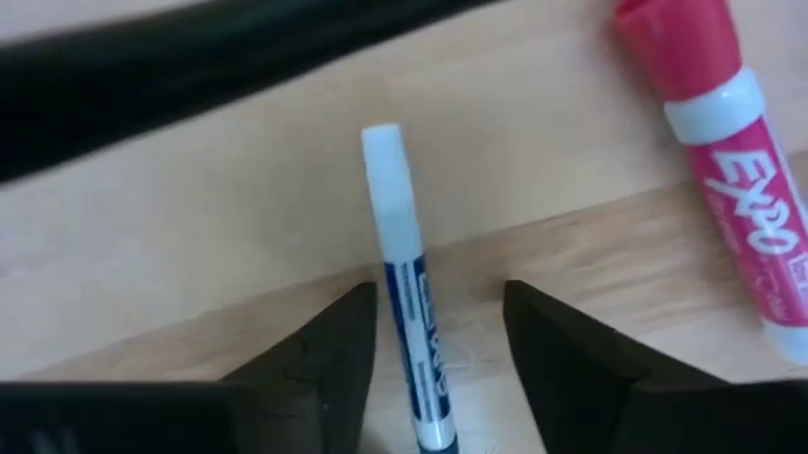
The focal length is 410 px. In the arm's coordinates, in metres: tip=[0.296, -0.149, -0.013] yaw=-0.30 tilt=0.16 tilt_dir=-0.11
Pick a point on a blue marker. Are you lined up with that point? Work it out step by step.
Blue marker: at (385, 157)
Spot straight below the gripper: (444, 302)
Error right in the image ≈ -0.015 m
Error up in the image ≈ 0.039 m
Image right, in the arm's axes = (cos(yaw), sin(yaw)) = (cos(-0.30), sin(-0.30)) = (0.955, -0.296)
Image up, in the arm's axes = (-sin(yaw), cos(yaw)) = (0.296, 0.955)
Move = error right × image right + error up × image up = -0.015 × (0.955, -0.296) + 0.039 × (0.296, 0.955) = (-0.003, 0.042) m
Goal = tip + move = (0.296, -0.149) + (-0.003, 0.042) = (0.293, -0.107) m
Length of the move = √((-0.003)² + 0.042²) = 0.042 m
Lined up (within 0.02 m)? 0.042 ≥ 0.02, so no
